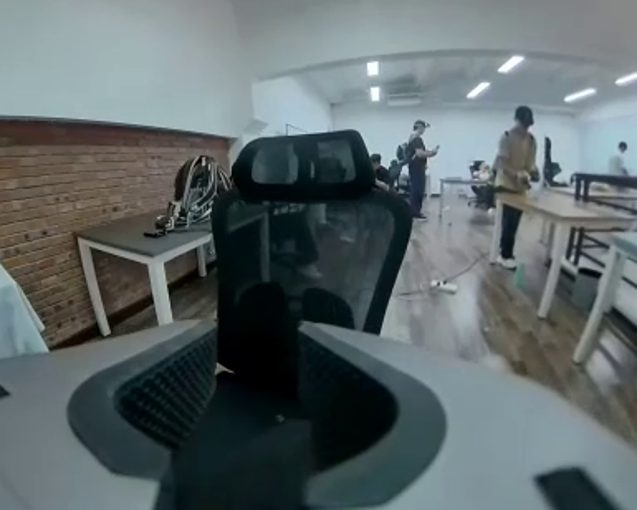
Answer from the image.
Query: The chair near (311, 230) — depth?
[A] 63 cm [B] 91 cm
Result: A
Query: What's the straight distance from the chair near (311, 230) over to pixel (469, 346)?
[A] 148 cm [B] 236 cm
Result: A
Query: Looking at this photo, what's the depth of pixel (356, 275)?
[A] 22 cm [B] 13 cm [C] 62 cm [D] 36 cm
Result: C
